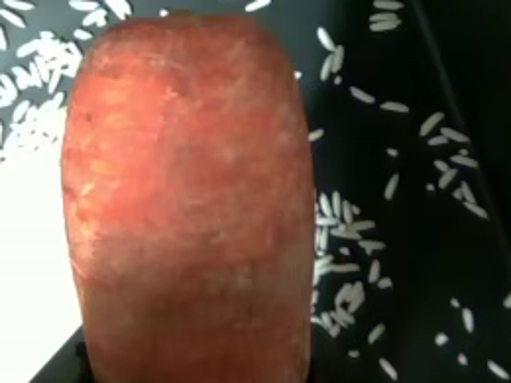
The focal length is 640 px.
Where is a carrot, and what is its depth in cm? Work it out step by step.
Position in the image: (185, 150)
Endpoints: (71, 248), (311, 248)
Span in pixels = 311 − 71 = 240 px
Real span ≈ 2.7 cm
Depth = focal length × real span / span in pixels = 640 × 2.7 / 240 = 7.2 cm
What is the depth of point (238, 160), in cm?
6.6
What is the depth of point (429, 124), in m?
0.158
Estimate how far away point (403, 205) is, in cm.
16.3
